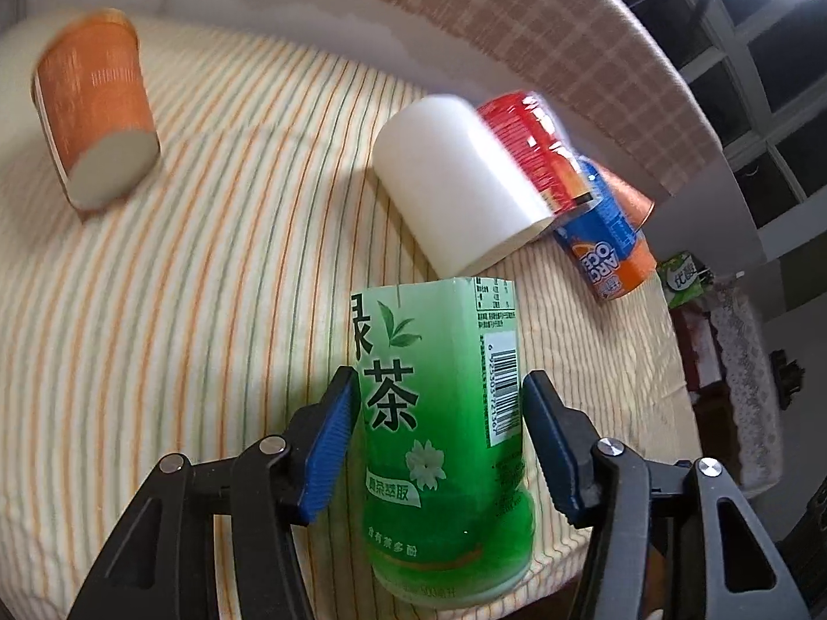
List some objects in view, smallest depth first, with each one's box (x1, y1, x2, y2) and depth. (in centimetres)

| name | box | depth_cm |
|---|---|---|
| green snack package | [351, 277, 534, 608] | 9.2 |
| white paper roll | [372, 95, 553, 279] | 17.0 |
| red can | [477, 91, 591, 216] | 21.6 |
| blue orange can | [555, 158, 656, 301] | 28.1 |
| orange paper cup | [595, 163, 655, 231] | 31.2 |
| green snack package | [657, 251, 705, 309] | 70.0 |

